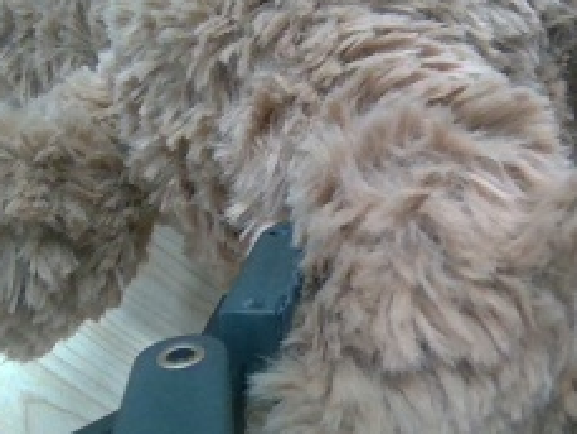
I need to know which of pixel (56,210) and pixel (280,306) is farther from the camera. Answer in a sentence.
Pixel (56,210) is deeper.
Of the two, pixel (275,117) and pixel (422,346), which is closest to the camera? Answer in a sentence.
Pixel (422,346) sits closer.
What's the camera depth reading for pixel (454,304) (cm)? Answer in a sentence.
That's 6.5 cm.
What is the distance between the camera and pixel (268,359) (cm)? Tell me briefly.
Roughly 7.2 cm.
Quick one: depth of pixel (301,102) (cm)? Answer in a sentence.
The depth is 8.9 cm.
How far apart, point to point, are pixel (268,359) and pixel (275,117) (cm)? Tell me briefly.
~4.0 cm
